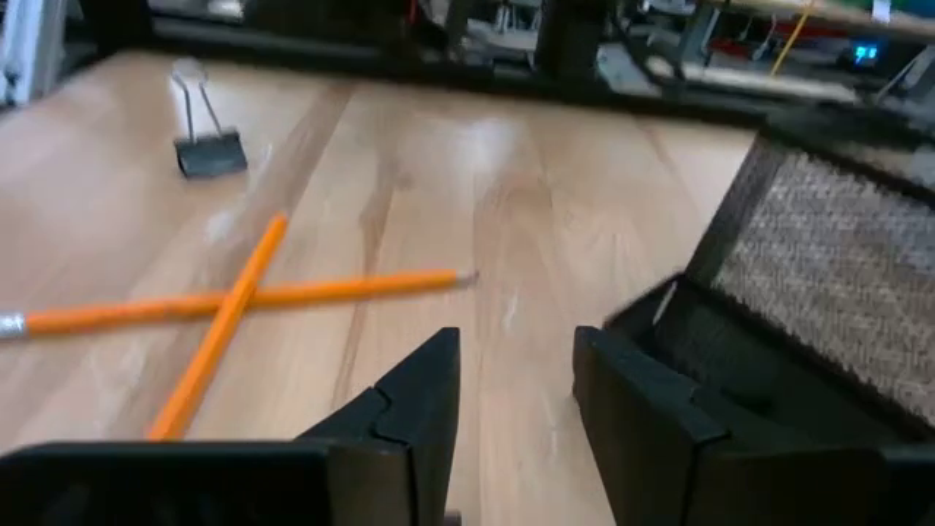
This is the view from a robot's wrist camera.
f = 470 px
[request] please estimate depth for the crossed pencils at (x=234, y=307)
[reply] 7.1 inches
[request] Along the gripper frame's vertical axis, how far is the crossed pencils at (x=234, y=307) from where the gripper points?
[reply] 0.9 inches down
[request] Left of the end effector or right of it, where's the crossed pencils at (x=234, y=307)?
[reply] left
